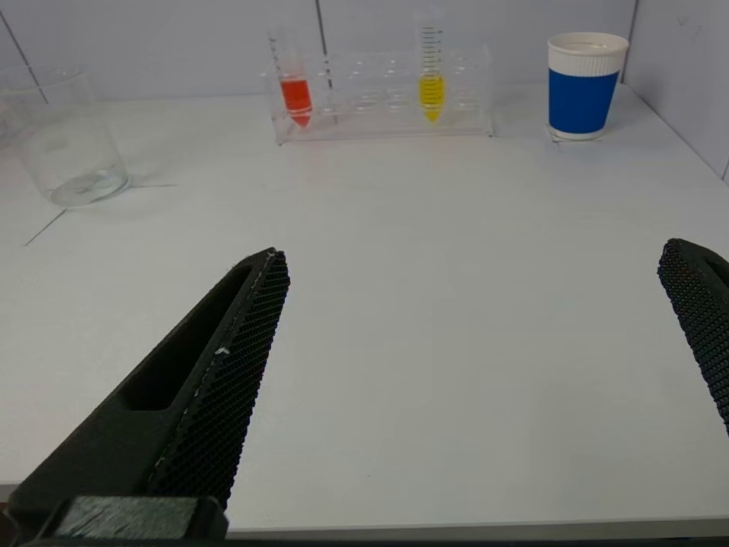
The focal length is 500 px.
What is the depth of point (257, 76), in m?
0.67
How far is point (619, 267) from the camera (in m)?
0.35
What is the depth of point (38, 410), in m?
0.27
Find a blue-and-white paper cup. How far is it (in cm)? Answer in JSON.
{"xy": [585, 54], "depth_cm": 45.4}
